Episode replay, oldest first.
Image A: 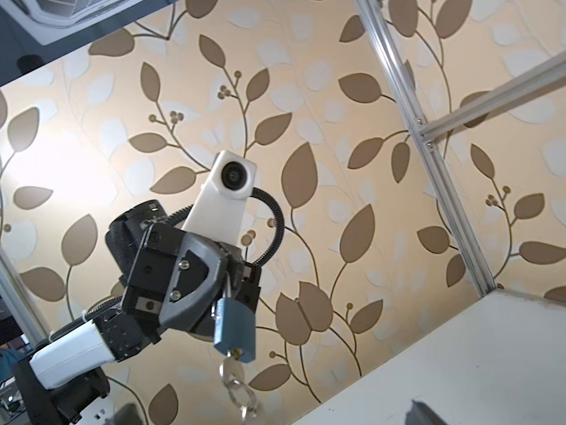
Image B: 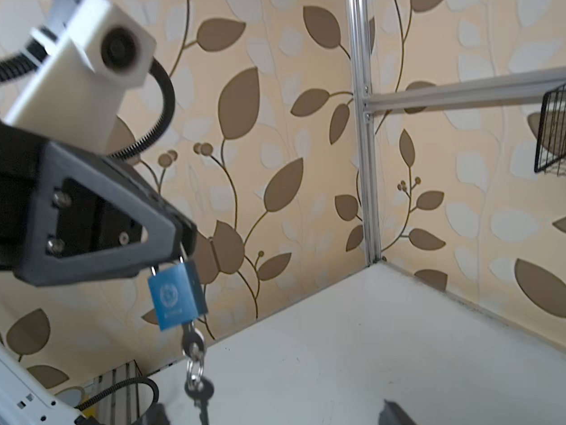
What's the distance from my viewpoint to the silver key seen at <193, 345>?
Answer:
13.4 centimeters
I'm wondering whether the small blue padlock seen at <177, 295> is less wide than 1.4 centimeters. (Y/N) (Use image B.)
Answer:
N
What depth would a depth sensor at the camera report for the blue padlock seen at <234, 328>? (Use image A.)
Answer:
15.2 centimeters
